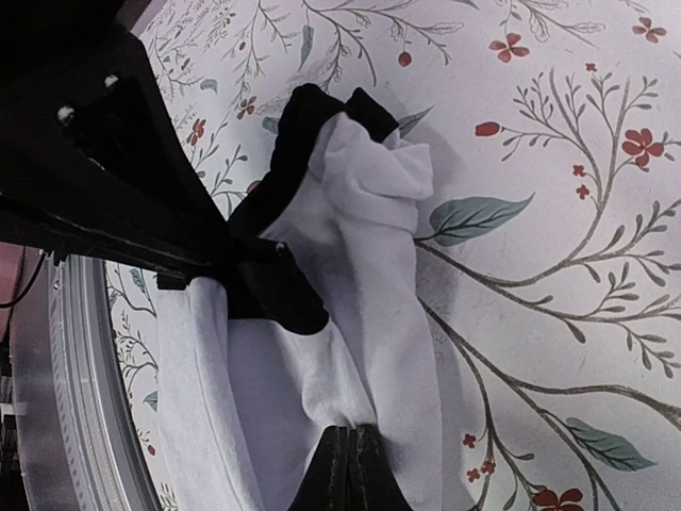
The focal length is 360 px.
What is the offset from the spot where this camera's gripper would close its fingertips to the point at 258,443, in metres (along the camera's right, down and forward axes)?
(-0.027, 0.005, 0.004)

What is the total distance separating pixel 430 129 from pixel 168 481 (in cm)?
20.7

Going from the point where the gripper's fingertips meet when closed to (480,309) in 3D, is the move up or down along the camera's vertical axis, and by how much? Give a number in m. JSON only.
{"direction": "up", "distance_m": 0.037}

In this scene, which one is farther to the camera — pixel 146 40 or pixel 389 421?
pixel 146 40

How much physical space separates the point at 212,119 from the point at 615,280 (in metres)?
0.209

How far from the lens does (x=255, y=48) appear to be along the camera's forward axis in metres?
0.192

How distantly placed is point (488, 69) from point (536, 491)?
0.133 meters

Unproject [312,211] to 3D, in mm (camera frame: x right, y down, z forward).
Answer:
(-9, -13, 109)

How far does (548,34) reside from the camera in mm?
98

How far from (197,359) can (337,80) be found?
124 mm

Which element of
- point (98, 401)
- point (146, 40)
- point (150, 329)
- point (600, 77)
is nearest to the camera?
point (600, 77)

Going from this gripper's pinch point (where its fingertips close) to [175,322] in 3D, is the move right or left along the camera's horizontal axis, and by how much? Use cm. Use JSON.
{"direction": "left", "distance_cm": 6.0}

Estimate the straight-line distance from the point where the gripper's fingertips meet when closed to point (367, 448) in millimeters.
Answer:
18

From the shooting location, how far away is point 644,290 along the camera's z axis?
0.071m

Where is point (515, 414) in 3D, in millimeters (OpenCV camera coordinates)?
(46, 43, 82)

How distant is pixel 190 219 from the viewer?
10.2 cm

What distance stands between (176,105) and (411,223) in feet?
0.713

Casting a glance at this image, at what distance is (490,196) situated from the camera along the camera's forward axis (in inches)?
3.95

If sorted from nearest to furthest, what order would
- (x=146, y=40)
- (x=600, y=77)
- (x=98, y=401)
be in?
(x=600, y=77)
(x=98, y=401)
(x=146, y=40)

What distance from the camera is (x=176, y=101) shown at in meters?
0.235

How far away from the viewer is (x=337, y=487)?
2.60 inches

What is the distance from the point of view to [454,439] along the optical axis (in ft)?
0.293

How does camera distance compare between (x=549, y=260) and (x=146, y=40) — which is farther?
(x=146, y=40)

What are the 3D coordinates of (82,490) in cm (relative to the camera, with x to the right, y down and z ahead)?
(-22.7, 20.7, 21.2)

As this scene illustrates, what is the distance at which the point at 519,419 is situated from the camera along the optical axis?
0.081 meters

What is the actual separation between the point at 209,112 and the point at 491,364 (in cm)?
20.2

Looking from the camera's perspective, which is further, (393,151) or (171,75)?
(171,75)
